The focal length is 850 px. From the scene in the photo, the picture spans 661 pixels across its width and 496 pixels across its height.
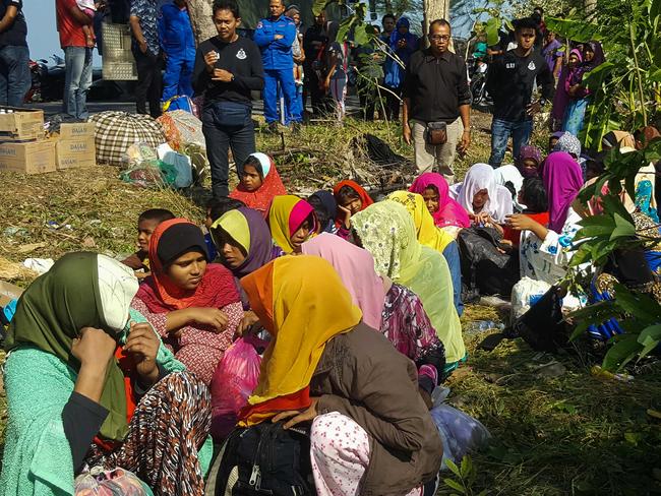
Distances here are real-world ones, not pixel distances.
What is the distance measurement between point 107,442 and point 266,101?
870 cm

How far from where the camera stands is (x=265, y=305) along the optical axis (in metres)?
2.99

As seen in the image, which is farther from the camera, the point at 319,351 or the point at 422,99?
the point at 422,99

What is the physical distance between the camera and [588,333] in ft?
16.0

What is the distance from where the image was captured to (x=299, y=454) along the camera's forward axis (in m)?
2.88

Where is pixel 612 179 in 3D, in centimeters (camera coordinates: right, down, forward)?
(81, -20, 244)

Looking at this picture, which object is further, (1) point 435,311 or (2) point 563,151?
(2) point 563,151

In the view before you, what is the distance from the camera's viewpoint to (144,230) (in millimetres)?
5176

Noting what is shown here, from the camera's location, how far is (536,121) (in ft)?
41.2

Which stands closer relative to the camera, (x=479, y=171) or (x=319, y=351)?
(x=319, y=351)

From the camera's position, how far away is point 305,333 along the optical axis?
2.88 m

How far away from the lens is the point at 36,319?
110 inches

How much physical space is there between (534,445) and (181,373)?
1.68 metres

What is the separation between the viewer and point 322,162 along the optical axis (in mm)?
9367

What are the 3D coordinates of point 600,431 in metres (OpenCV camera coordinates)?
(1.27, 0.86, 3.98)

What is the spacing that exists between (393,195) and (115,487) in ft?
10.7

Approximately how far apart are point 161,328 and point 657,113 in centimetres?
239

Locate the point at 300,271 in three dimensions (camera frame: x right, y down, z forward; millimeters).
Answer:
(-104, 83, 2941)

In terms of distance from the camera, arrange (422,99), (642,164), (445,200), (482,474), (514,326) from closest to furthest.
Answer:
1. (642,164)
2. (482,474)
3. (514,326)
4. (445,200)
5. (422,99)

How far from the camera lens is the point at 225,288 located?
436cm

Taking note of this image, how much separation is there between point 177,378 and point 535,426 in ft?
6.10

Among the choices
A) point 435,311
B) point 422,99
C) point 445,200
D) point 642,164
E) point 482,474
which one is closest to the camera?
point 642,164

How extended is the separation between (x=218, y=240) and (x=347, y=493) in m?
2.34
